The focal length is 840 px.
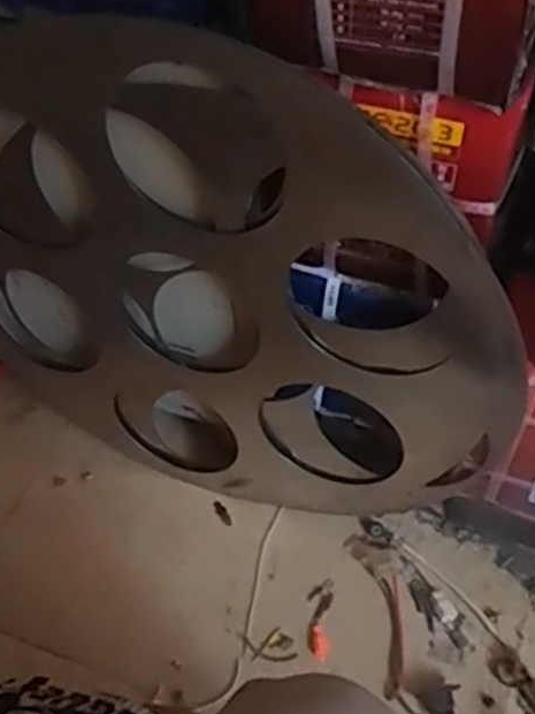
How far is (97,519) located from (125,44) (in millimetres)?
584

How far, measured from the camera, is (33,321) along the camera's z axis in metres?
0.93

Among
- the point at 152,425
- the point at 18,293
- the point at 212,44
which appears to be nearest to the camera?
the point at 212,44

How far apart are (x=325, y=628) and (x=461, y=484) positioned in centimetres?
22.3

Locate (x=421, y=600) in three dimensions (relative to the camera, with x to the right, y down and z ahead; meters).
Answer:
(0.169, 0.267, 0.920)

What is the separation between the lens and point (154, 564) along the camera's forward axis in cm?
95.9

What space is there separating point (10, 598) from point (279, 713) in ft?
1.97

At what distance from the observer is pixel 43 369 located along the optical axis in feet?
3.34

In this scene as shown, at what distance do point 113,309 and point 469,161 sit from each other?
1.533ft

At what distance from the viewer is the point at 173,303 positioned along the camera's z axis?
2.675ft

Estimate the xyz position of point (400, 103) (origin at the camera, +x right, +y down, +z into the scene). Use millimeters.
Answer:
(96, -182, 597)

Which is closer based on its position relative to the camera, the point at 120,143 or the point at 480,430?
the point at 120,143

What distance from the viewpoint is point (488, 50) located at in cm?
53.8

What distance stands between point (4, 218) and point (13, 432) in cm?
34.8

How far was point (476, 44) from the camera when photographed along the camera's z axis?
21.13 inches

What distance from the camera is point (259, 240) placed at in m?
0.69

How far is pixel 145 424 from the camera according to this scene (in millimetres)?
983

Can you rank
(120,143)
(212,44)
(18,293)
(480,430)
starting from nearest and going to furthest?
1. (212,44)
2. (120,143)
3. (480,430)
4. (18,293)

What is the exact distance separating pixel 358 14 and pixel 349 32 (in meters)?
0.01

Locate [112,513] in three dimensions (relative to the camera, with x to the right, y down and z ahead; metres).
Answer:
(-0.186, 0.186, 1.000)

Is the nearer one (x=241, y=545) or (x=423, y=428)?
(x=423, y=428)

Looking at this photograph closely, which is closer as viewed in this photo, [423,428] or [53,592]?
[423,428]

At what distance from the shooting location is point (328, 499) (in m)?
0.97
